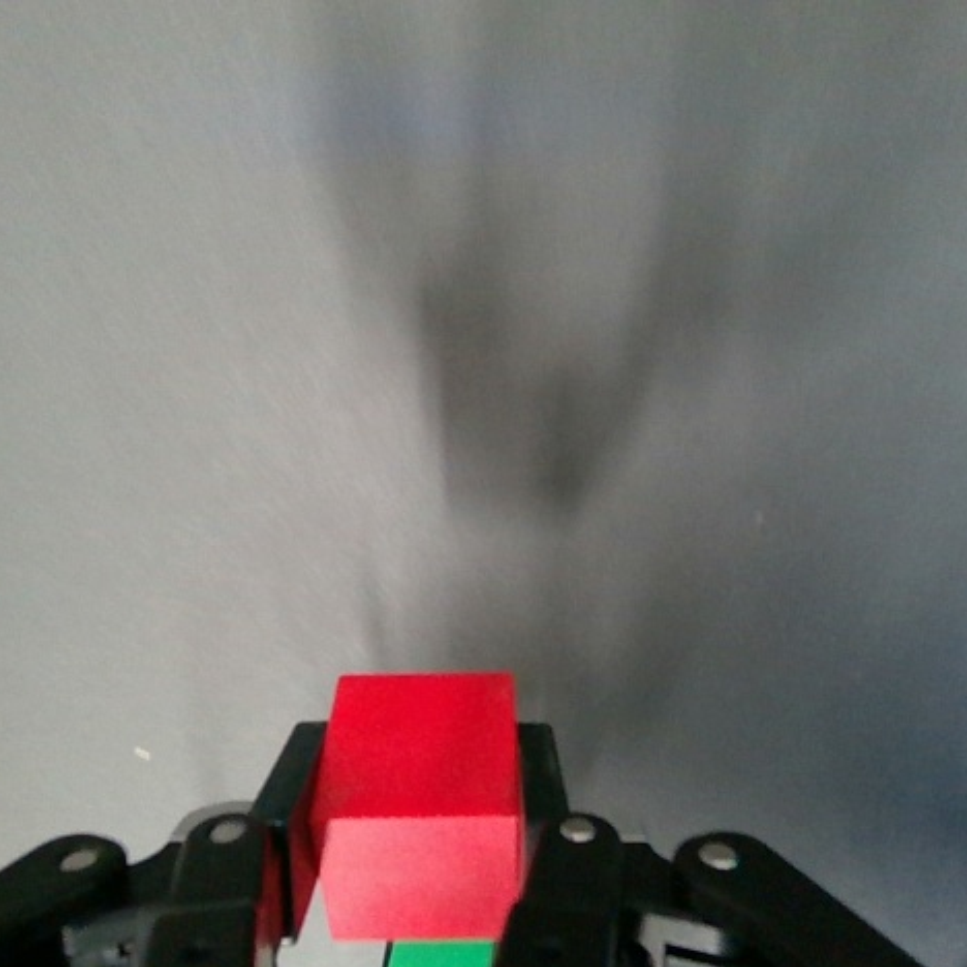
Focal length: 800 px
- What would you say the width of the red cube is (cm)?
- 3.4 cm.
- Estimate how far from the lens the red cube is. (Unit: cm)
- 13.0 cm.
